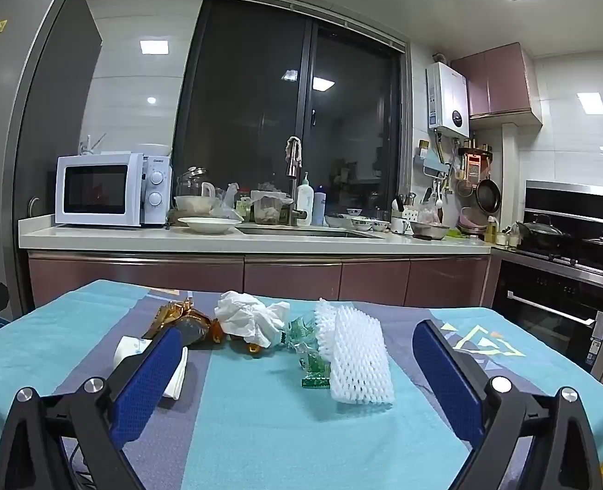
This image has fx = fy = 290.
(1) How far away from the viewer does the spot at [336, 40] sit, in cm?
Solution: roughly 158.3 centimeters
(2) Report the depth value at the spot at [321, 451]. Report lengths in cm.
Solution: roughly 20.4 centimeters
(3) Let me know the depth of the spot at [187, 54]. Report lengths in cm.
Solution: roughly 113.8 centimeters
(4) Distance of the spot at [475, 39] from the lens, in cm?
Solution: roughly 139.6 centimeters
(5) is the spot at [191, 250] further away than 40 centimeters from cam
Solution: yes
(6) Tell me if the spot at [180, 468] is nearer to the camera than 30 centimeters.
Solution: yes
